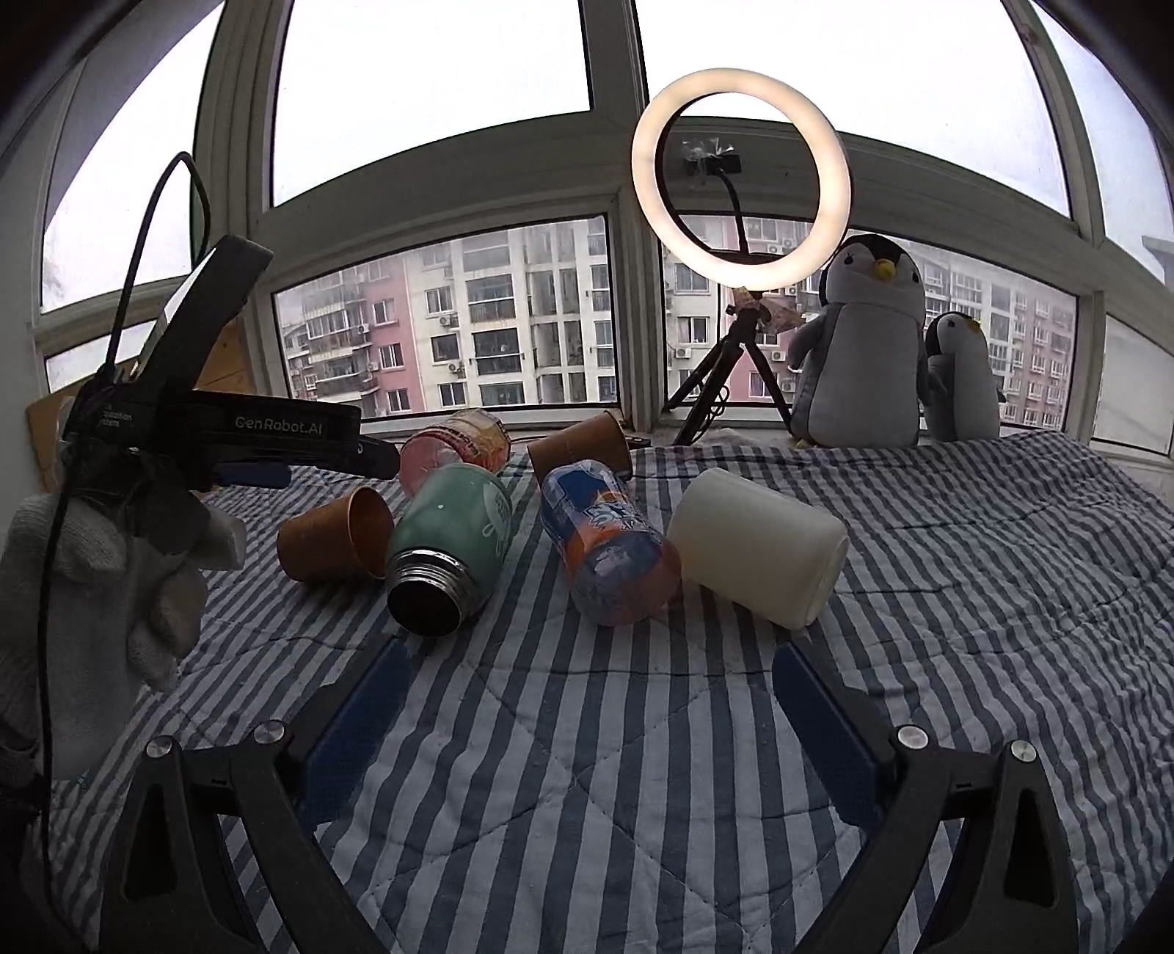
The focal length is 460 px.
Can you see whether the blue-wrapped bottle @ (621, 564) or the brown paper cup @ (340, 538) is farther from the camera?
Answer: the brown paper cup
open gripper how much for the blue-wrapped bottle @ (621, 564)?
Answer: ~0.053 meters
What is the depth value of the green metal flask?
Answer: ~0.257 meters
